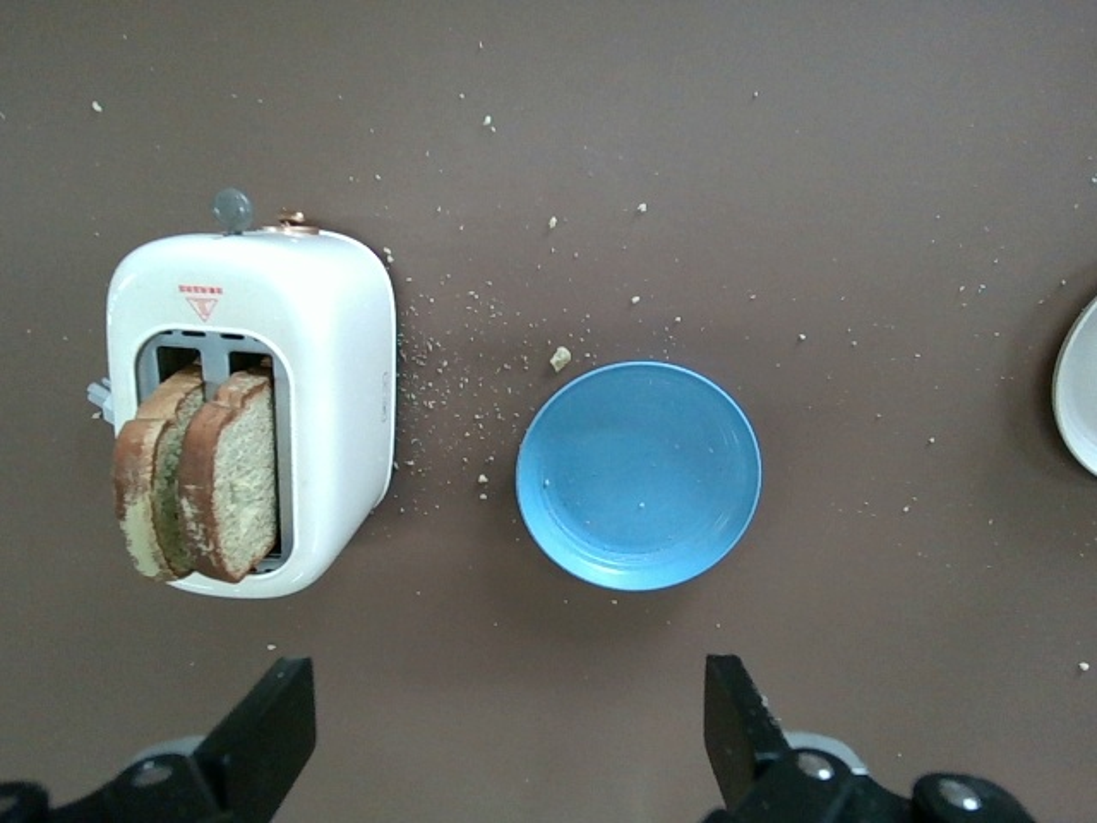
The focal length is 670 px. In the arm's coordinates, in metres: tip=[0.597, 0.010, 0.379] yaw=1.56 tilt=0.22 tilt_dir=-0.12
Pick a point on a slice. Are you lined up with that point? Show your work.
Slice: at (149, 438)
Where the gripper would land: (552, 352)
Error right in the picture ≈ -0.197 m
Error up in the picture ≈ 0.003 m
Picture right, in the arm's axes = (cos(yaw), sin(yaw)) = (cos(1.56), sin(1.56)) = (0.011, 1.000)
Picture up, in the arm's axes = (-sin(yaw), cos(yaw)) = (-1.000, 0.011)
Move = error right · picture right + error up · picture up = -0.197 · (0.011, 1.000) + 0.003 · (-1.000, 0.011) = (-0.005, -0.197) m
Target = tip + move = (0.597, 0.010) + (-0.005, -0.197) = (0.592, -0.187) m
Length of the move = √((-0.005)² + (-0.197)²) = 0.197 m
Lined up (within 0.02 m)? 0.197 ≥ 0.02, so no
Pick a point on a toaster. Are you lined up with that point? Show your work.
Toaster: at (292, 295)
Where the gripper would land: (552, 352)
Error right in the picture ≈ -0.137 m
Error up in the picture ≈ 0.067 m
Picture right, in the arm's axes = (cos(yaw), sin(yaw)) = (cos(1.56), sin(1.56)) = (0.011, 1.000)
Picture up, in the arm's axes = (-sin(yaw), cos(yaw)) = (-1.000, 0.011)
Move = error right · picture right + error up · picture up = -0.137 · (0.011, 1.000) + 0.067 · (-1.000, 0.011) = (-0.069, -0.136) m
Target = tip + move = (0.597, 0.010) + (-0.069, -0.136) = (0.528, -0.126) m
Length of the move = √((-0.069)² + (-0.136)²) = 0.153 m
Lined up (within 0.02 m)? 0.153 ≥ 0.02, so no
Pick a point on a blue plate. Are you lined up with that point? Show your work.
Blue plate: at (638, 458)
Where the gripper would land: (552, 352)
Error right in the picture ≈ 0.070 m
Error up in the picture ≈ -0.087 m
Picture right, in the arm's axes = (cos(yaw), sin(yaw)) = (cos(1.56), sin(1.56)) = (0.011, 1.000)
Picture up, in the arm's axes = (-sin(yaw), cos(yaw)) = (-1.000, 0.011)
Move = error right · picture right + error up · picture up = 0.070 · (0.011, 1.000) + (-0.087) · (-1.000, 0.011) = (0.088, 0.069) m
Target = tip + move = (0.597, 0.010) + (0.088, 0.069) = (0.685, 0.079) m
Length of the move = √(0.088² + 0.069²) = 0.112 m
Lined up (within 0.02 m)? 0.112 ≥ 0.02, so no
